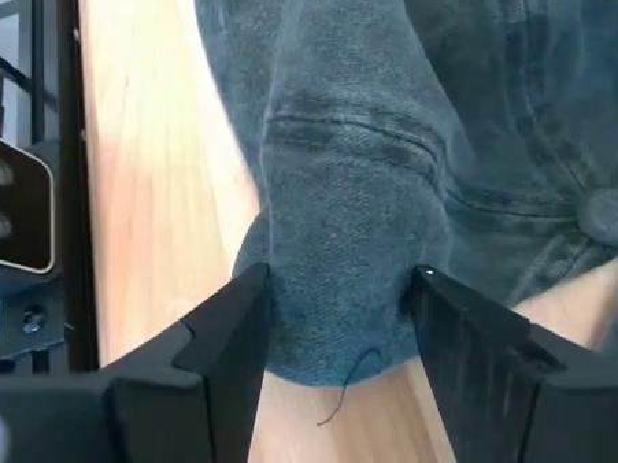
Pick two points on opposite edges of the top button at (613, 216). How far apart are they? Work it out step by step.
Actual size ≈ 1.7 cm
Edges: (613, 189), (613, 245)
Size in the image = 245 - 189 = 56 px
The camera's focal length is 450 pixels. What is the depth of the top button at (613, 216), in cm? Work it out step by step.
Depth = focal length · actual size / size in the image = 450 · 1.7 / 56 = 13.7 cm
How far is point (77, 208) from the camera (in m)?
0.175
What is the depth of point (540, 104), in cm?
14.1
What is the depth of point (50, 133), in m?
0.189
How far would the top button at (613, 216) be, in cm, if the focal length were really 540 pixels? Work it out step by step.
Depth = focal length · actual size / size in the image = 540 · 1.7 / 56 = 16.4 cm
